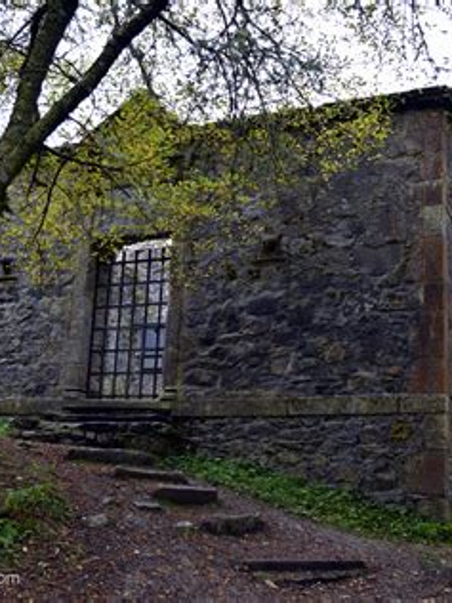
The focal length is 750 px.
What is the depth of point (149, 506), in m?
5.984
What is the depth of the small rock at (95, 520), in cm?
536.5
